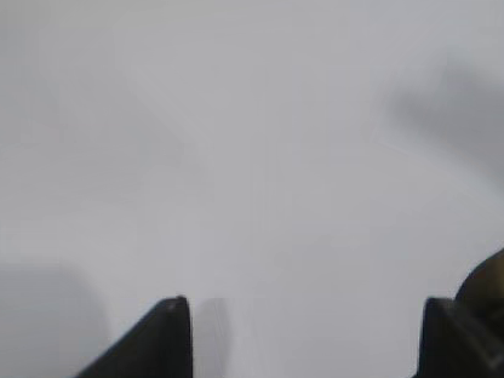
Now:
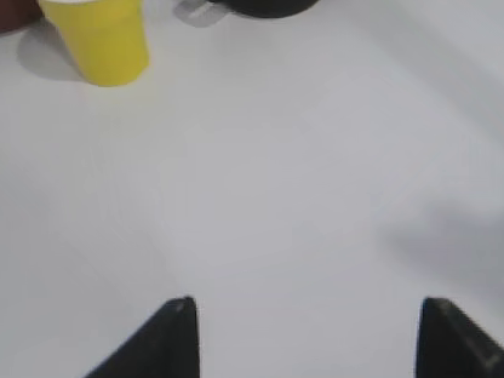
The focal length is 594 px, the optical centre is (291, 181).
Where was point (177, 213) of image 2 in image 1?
[163, 60]
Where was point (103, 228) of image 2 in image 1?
[81, 70]
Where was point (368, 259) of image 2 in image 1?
[369, 125]
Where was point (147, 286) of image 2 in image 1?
[130, 138]
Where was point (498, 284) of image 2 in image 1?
[502, 158]
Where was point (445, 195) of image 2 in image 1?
[458, 58]
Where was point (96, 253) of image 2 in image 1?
[74, 98]
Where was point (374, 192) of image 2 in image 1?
[382, 49]
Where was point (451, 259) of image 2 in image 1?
[456, 130]
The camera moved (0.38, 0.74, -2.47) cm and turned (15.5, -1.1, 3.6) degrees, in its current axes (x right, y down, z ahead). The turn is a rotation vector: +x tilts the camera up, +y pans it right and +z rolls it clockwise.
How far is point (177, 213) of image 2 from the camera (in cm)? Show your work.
Same point in image 1: (163, 60)
Lens distortion: small
Without the rotation = (163, 60) rotated by (-15.5, 1.1, -3.6) degrees = (175, 230)
Parallax in y = 230 − 213 = 17 px
Pixels from centre = 230 − 181 = 49 px
Depth = (focal length × move down − pixels from centre × move ahead) / parallax = (594 × 0.74 − 49 × (-2.47)) / 17 = (439.56 − (-121.03)) / 17 = 560.59 / 17 = 33.0 cm
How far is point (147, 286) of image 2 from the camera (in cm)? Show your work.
Same point in image 1: (130, 138)
Lens distortion: small
Without the rotation = (130, 138) rotated by (-15.5, 1.1, -3.6) degrees = (142, 310)
Parallax in y = 310 − 286 = 24 px
Pixels from centre = 310 − 181 = 129 px
Depth = (focal length × move down − pixels from centre × move ahead) / parallax = (594 × 0.74 − 129 × (-2.47)) / 24 = (439.56 − (-318.63)) / 24 = 758.19 / 24 = 31.6 cm
